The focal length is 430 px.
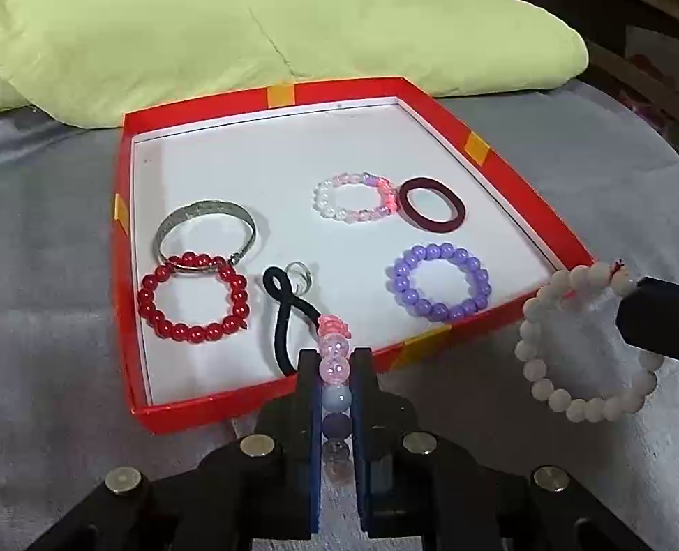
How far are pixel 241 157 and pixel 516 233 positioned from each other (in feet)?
0.71

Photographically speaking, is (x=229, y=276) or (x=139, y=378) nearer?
(x=139, y=378)

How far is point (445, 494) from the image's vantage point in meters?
0.07

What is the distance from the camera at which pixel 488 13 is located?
42.1 cm

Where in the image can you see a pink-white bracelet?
(354, 198)

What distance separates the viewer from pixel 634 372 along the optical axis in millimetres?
217

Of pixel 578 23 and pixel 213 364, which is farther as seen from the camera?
pixel 578 23

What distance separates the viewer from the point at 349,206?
0.949 feet

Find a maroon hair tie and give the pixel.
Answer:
(432, 204)

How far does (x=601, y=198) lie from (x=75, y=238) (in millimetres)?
442

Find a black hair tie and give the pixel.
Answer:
(284,323)

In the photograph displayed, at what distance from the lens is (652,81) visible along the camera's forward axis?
611mm

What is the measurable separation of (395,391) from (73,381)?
0.559 feet

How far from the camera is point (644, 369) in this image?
0.12 m

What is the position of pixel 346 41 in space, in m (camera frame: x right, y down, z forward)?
(0.008, -0.232, 0.382)

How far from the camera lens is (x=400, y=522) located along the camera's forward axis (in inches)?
2.74

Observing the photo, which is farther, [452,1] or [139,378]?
[452,1]

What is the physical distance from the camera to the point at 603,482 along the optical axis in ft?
0.57

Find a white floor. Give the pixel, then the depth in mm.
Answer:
[259, 174], 308 mm

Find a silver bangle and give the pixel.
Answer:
[205,220]

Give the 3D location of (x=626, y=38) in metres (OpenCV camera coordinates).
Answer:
(0.642, -0.512, 0.682)

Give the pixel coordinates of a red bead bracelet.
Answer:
(192, 297)

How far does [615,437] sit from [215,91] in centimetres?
41.7
